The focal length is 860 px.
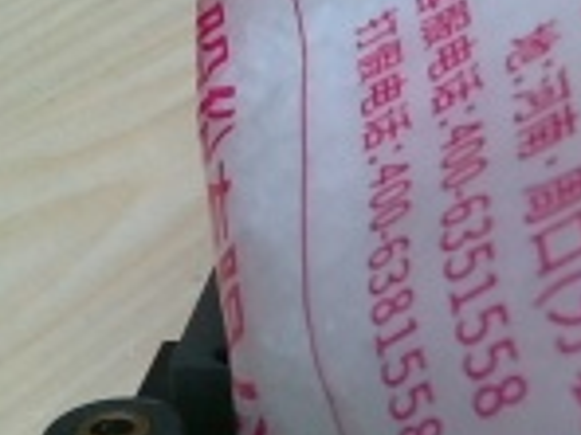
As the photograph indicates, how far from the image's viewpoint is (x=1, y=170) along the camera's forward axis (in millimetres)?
187

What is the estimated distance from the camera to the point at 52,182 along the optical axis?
18.3cm

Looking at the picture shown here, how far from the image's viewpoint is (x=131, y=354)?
0.153m

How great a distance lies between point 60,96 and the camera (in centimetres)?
19.9

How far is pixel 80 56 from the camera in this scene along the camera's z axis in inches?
8.11

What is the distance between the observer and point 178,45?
0.666 feet

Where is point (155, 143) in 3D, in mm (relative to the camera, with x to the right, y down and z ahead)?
(-28, -15, 185)

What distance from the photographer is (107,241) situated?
0.170 m

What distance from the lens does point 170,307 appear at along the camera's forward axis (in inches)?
6.21

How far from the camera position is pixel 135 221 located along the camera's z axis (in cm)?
17.2
